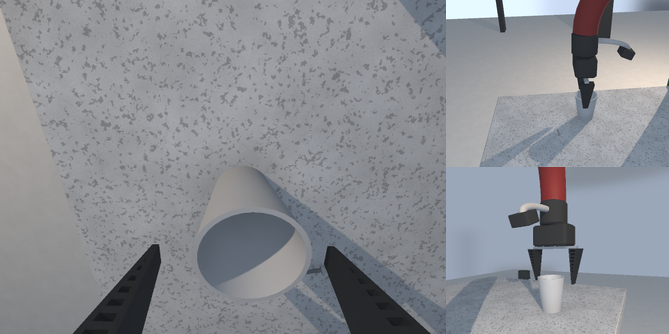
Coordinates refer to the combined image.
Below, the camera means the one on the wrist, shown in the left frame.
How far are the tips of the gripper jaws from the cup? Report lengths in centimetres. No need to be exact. 4 centimetres
